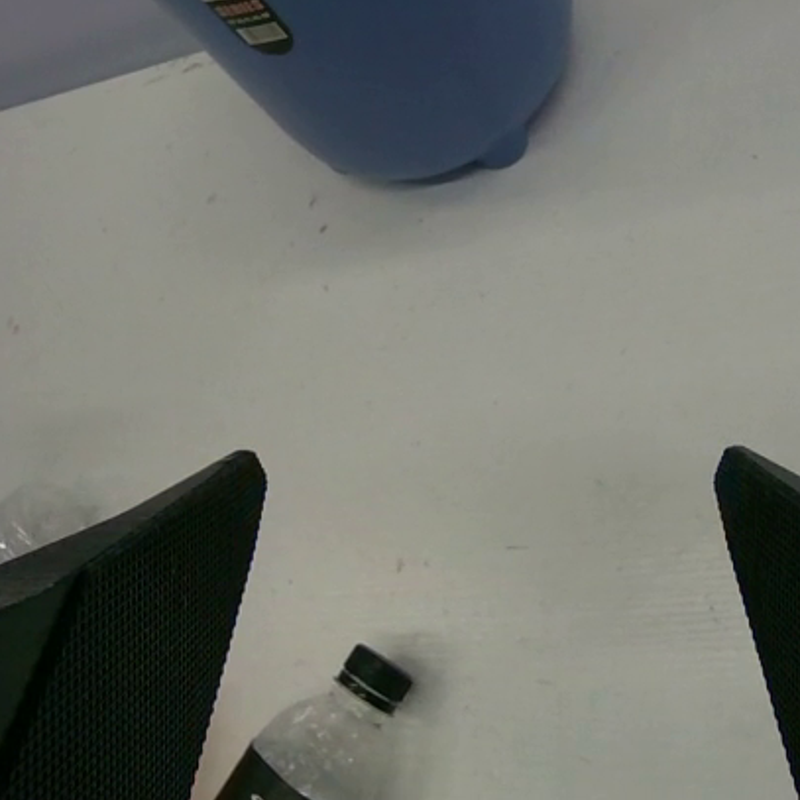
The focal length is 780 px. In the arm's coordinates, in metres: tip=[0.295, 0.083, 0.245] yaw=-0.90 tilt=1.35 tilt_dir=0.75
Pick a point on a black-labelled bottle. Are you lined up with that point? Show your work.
Black-labelled bottle: pixel (317, 759)
Going straight down, the gripper lands at: (673, 616)
Offset right in the picture ≈ -0.148 m
Offset up in the picture ≈ -0.058 m
Picture right, in the arm's axes = (cos(yaw), sin(yaw)) = (cos(-0.90), sin(-0.90)) = (0.622, -0.783)
Picture up, in the arm's axes = (-sin(yaw), cos(yaw)) = (0.783, 0.622)
Move = offset right × picture right + offset up × picture up = -0.148 × (0.622, -0.783) + (-0.058) × (0.783, 0.622) = (-0.137, 0.080) m
New position = tip + move = (0.295, 0.083) + (-0.137, 0.080) = (0.158, 0.163) m
Length of the move = √((-0.137)² + 0.080²) = 0.159 m
Lined up (within 0.02 m)? 0.159 ≥ 0.02, so no
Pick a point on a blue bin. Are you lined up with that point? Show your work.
Blue bin: pixel (388, 10)
Going straight down, the gripper lands at: (673, 616)
Offset right in the picture ≈ -0.077 m
Offset up in the picture ≈ 0.242 m
Picture right, in the arm's axes = (cos(yaw), sin(yaw)) = (cos(-0.90), sin(-0.90)) = (0.622, -0.783)
Picture up, in the arm's axes = (-sin(yaw), cos(yaw)) = (0.783, 0.622)
Move = offset right × picture right + offset up × picture up = -0.077 × (0.622, -0.783) + 0.242 × (0.783, 0.622) = (0.142, 0.211) m
New position = tip + move = (0.295, 0.083) + (0.142, 0.211) = (0.437, 0.294) m
Length of the move = √(0.142² + 0.211²) = 0.254 m
Lined up (within 0.02 m)? 0.254 ≥ 0.02, so no
